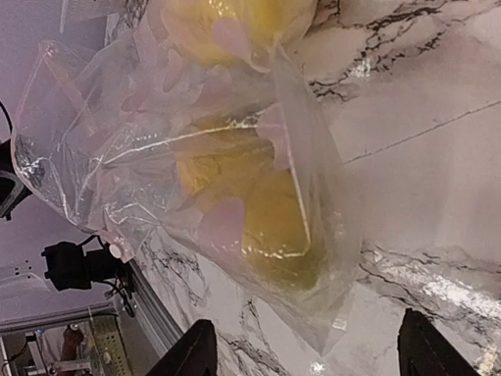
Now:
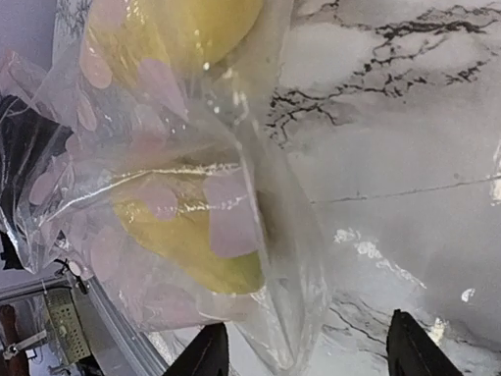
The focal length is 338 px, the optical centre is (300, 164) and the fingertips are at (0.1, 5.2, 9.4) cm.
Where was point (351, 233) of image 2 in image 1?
[363, 184]
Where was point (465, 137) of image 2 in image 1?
[436, 90]
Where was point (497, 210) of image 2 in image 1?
[469, 140]
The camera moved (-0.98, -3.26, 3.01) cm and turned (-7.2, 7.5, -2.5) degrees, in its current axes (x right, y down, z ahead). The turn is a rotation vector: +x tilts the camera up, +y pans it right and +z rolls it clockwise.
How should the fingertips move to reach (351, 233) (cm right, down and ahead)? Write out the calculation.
Same point in image 1: (363, 184)
Lens distortion: small
Without the rotation = (363, 184) rotated by (7.2, -7.5, 2.5) degrees = (318, 143)
Disparity in y = 143 - 233 = -90 px
Pixels from centre = 143 - 164 = -21 px
Depth = (focal length * move down - pixels from centre * move ahead) / disparity = (338 * (-3.26) - (-21) * 3.01) / (-90) = (-1101.88 - (-63.21)) / (-90) = -1038.67 / (-90) = 11.5 cm
Right of the camera = (x - centre x) * depth / focal length = (351 - 300) * 11.5 / 338 = 1.7 cm
Down from the camera = (y - centre y) * depth / focal length = (233 - 164) * 11.5 / 338 = 2.3 cm
Offset = (right, down, depth) - fingertips = (1.7, 2.3, 11.5) - (0.1, 5.2, 9.4) = (1.6, -2.9, 2.1) cm
Is that point where the fingertips would close? no
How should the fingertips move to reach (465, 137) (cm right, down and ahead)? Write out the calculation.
Same point in image 1: (436, 90)
Lens distortion: significant, but it mostly cancels in the depth
Without the rotation = (436, 90) rotated by (7.2, -7.5, 2.5) degrees = (394, 53)
Disparity in y = 53 - 137 = -84 px
Pixels from centre = 53 - 164 = -111 px
Depth = (focal length * move down - pixels from centre * move ahead) / disparity = (338 * (-3.26) - (-111) * 3.01) / (-84) = (-1101.88 - (-334.11)) / (-84) = -767.77 / (-84) = 9.1 cm
Right of the camera ~ 4.8 cm
Down from the camera ~ -0.8 cm
Offset = (right, down, depth) - fingertips = (4.8, -0.8, 9.1) - (0.1, 5.2, 9.4) = (4.7, -6.0, -0.3) cm
Is that point where the fingertips would close? no
